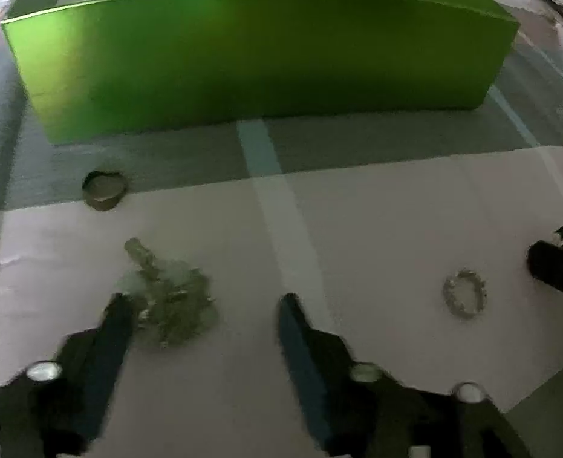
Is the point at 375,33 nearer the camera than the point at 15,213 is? No
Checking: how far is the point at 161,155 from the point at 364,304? The point at 364,304 lies at a distance from the point at 161,155 of about 11.1 centimetres.
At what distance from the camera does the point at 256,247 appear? The distance from the camera to the point at 256,247 is 14.7 centimetres.
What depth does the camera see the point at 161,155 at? From the viewpoint of this photo, the point at 161,155 is 16.3 centimetres away.
